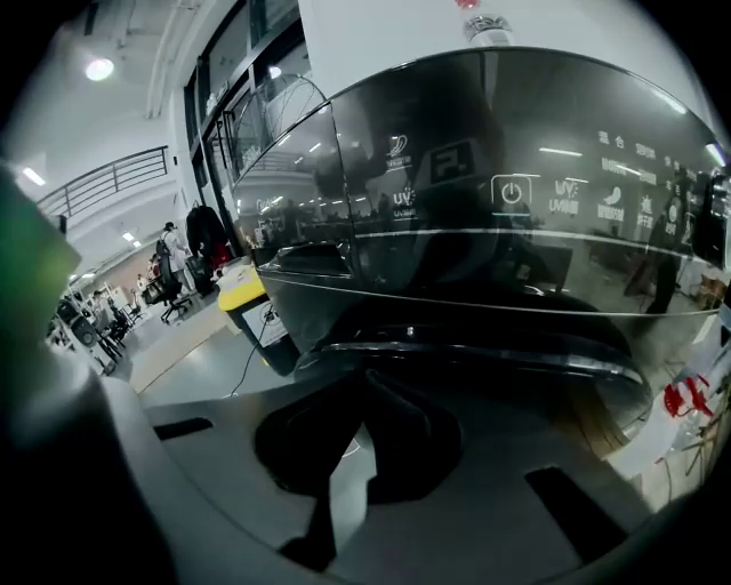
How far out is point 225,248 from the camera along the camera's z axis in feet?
7.363

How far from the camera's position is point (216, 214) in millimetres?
2103

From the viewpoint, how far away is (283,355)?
0.841 metres

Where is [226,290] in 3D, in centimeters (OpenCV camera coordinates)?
(-65.5, 0.9, 67.1)

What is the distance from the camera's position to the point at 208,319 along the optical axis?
5.262ft

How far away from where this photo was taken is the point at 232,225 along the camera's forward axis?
2.242 metres

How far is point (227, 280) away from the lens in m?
0.923

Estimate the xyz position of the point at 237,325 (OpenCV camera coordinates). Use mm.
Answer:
(-604, 168, 677)

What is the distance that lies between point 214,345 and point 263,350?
94.6 centimetres

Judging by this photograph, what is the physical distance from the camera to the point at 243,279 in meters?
0.735

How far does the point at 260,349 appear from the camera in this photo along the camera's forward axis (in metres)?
0.753

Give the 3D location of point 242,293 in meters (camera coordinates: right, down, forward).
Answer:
(-0.538, 0.018, 0.648)

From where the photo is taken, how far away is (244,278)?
74.9cm
